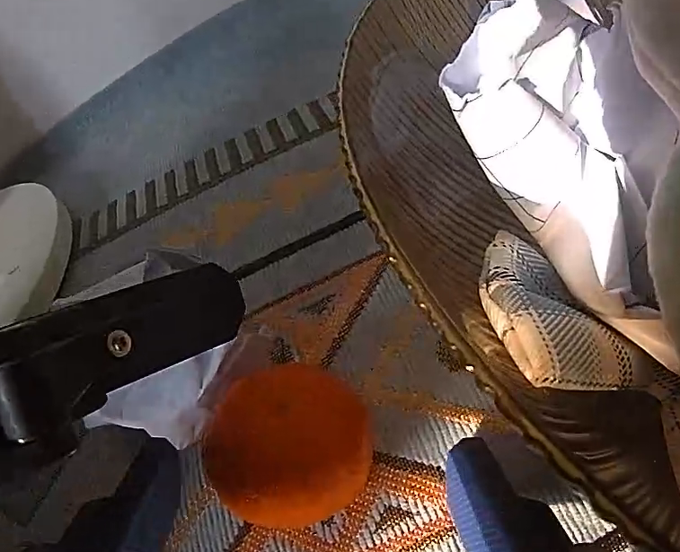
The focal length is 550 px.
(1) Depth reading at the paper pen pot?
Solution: I don't see a paper pen pot.
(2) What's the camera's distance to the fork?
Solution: This photo doesn't show any fork.
